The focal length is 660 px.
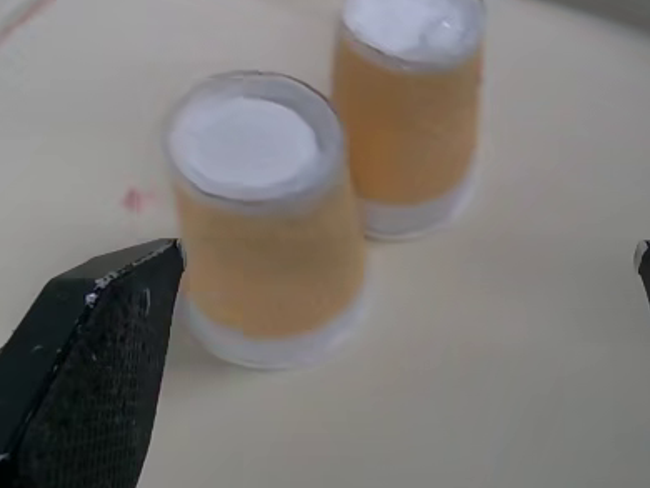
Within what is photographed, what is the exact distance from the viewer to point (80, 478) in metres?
0.07

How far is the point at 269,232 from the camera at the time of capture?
0.19 metres

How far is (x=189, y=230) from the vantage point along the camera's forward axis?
0.651 ft

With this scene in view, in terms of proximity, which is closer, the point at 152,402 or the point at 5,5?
the point at 152,402

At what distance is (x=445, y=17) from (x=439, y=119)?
0.04 meters

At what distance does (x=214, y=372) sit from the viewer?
0.772 feet

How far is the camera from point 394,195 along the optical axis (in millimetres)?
250

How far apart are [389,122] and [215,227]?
7.5 centimetres

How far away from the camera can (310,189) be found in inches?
7.27

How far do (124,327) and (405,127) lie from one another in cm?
16.5

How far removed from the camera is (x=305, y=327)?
227mm

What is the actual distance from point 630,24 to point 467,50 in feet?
0.61

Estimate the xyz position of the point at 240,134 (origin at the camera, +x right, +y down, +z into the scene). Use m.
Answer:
(-0.024, -0.032, 0.190)

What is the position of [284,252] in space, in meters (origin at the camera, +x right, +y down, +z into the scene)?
(-0.012, 0.002, 0.197)

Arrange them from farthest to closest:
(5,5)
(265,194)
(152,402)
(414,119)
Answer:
(5,5)
(414,119)
(265,194)
(152,402)

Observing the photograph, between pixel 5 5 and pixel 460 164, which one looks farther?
pixel 5 5

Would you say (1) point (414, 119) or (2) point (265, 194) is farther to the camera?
(1) point (414, 119)

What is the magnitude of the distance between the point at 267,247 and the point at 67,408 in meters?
0.13

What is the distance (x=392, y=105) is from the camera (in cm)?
22.2

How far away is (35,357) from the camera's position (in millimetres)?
68

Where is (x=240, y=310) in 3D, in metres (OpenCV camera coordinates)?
(-0.027, 0.021, 0.215)

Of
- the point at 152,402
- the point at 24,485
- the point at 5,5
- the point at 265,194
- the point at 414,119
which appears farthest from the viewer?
the point at 5,5
